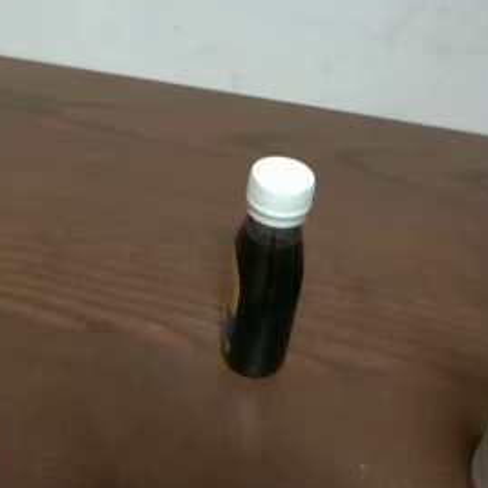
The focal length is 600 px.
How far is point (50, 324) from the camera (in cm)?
32.3
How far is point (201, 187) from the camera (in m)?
0.461
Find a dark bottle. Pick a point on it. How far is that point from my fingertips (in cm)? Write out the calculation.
Where the fingertips would meet: pixel (245, 405), depth ≈ 9.5 cm
Dark bottle: pixel (269, 276), depth ≈ 27.6 cm
Ahead = object depth - fingertip depth = 27.6 - 9.5 = 18.1 cm
Right of the fingertips ≈ 0.9 cm
Down from the fingertips ≈ 0.4 cm
Total distance = √(ahead² + right² + down²) = √(18.1² + 0.9² + 0.4²) = 18.1 cm
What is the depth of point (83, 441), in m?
0.266
